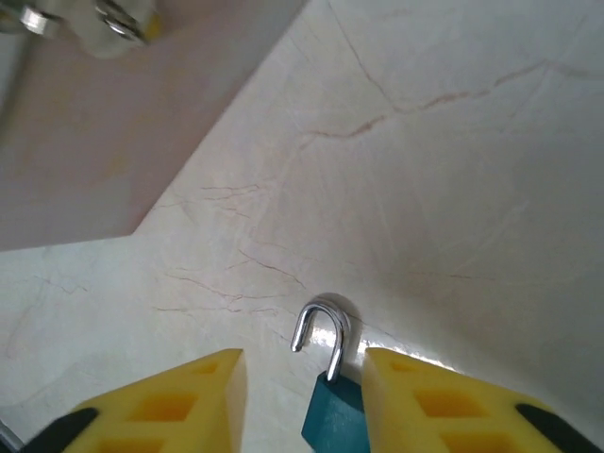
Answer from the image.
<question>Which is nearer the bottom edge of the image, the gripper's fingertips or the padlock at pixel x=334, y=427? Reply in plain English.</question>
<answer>The padlock at pixel x=334, y=427 is nearer the bottom of the image than the gripper's fingertips.</answer>
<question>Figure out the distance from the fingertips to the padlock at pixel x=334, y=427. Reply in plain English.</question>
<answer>Estimated at 1.4 inches.</answer>
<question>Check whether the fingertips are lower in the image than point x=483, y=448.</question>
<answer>No.</answer>
